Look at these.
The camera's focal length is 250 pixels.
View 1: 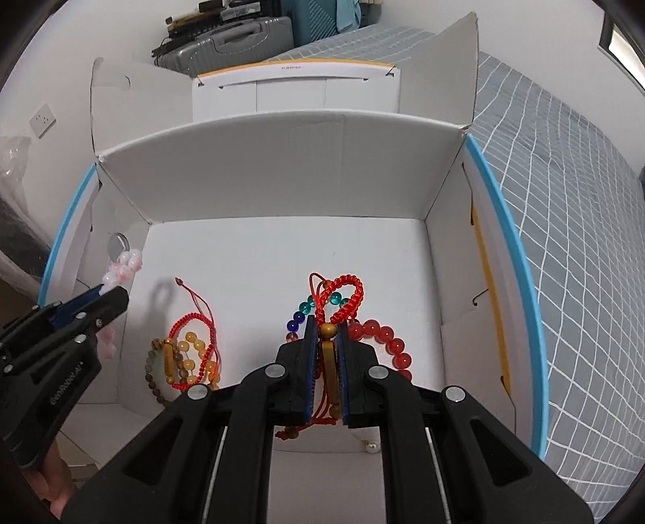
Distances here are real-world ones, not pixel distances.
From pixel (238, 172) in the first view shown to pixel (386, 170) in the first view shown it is 125 mm.
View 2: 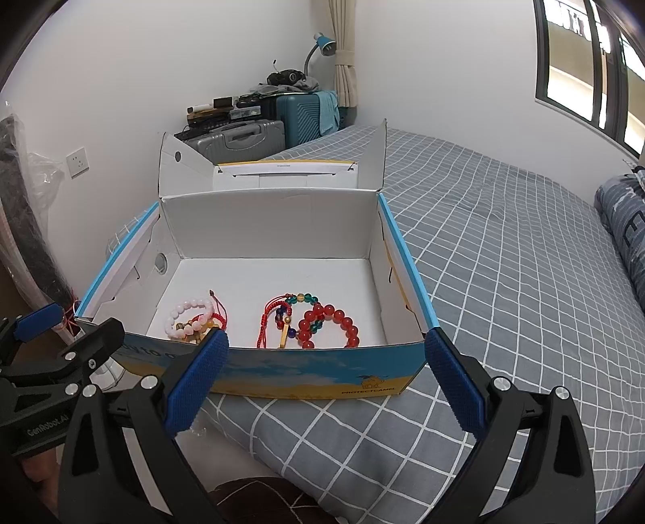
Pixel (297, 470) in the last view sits 174 mm from the camera.
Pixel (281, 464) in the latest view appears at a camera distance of 184 mm.
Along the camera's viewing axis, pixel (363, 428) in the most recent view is 199 mm out.
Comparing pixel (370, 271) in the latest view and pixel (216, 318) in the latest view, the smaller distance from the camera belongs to pixel (216, 318) in the latest view.
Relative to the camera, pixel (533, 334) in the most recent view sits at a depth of 271 mm.
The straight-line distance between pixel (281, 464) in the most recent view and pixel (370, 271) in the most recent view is 292 mm.
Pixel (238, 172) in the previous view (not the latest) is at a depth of 194 mm.
